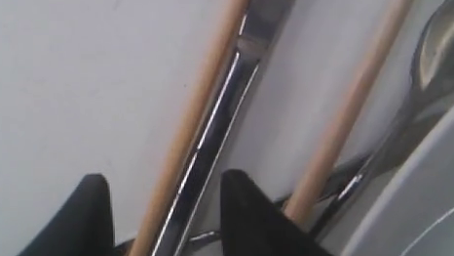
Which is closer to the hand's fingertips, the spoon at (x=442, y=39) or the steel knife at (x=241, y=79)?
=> the steel knife
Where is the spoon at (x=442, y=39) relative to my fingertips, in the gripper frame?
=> 10.2 cm to the right, 3.5 cm up, 6.6 cm forward
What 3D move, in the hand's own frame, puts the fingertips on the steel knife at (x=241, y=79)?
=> 3.2 cm to the right, 2.0 cm up, 6.6 cm forward
